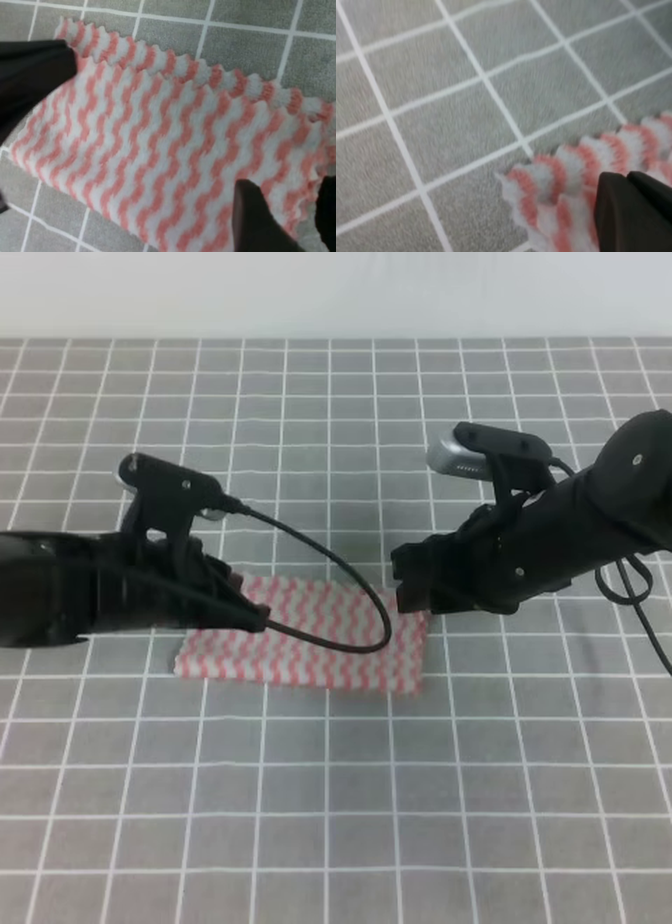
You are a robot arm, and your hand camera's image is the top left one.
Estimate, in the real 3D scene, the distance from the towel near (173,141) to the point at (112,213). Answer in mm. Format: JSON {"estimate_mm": 57}
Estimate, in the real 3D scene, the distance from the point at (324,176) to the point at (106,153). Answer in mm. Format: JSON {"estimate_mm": 128}
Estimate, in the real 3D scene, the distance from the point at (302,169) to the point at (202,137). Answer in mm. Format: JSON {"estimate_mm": 54}
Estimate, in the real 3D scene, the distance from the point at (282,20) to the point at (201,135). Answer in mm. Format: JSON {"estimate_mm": 74}
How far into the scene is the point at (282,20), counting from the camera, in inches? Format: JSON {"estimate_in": 6.7}
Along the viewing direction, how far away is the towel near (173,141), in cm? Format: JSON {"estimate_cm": 18.9}
